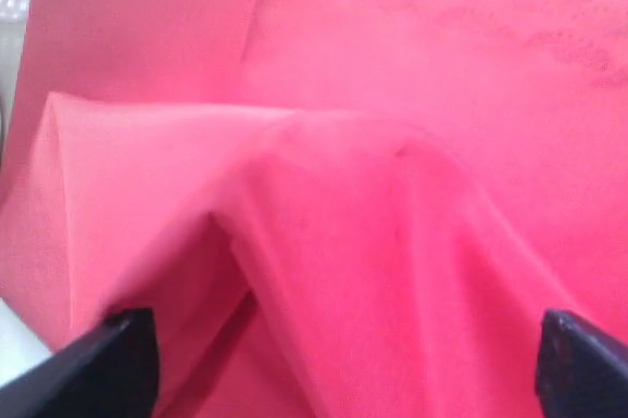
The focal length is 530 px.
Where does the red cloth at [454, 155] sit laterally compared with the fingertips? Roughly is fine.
right 0.04 metres
